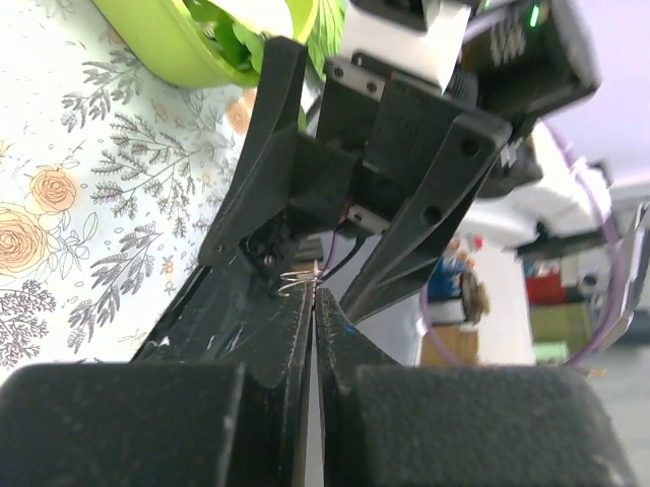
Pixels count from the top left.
[request] How far is the spot at column 307, row 208 from the spot at column 588, row 83?
A. 17.1 cm B. 24.1 cm
[reply] A. 17.1 cm
[request] How distant is the spot at column 431, row 128 from the spot at column 324, row 53?
A. 19.4 cm B. 41.5 cm
[reply] B. 41.5 cm
[request] 100 cm: is the spot at column 324, row 53 farther than that from the camera?
A. No B. Yes
[reply] A. No
[request] What is the depth value of the spot at column 170, row 100?
A. 34.2 cm B. 18.5 cm
[reply] A. 34.2 cm
[request] Please compute the straight-line distance between the spot at column 213, row 113 and the spot at column 128, row 40.
A. 17.1 cm B. 10.4 cm
[reply] B. 10.4 cm
[request] Please tell me the depth of the spot at column 307, row 208 as seen from the camera.
A. 52.5 cm B. 25.6 cm C. 12.4 cm D. 108.0 cm
[reply] B. 25.6 cm
[request] depth from camera for the spot at column 128, row 40
A. 29.8 cm B. 62.0 cm C. 14.3 cm D. 6.9 cm
[reply] A. 29.8 cm
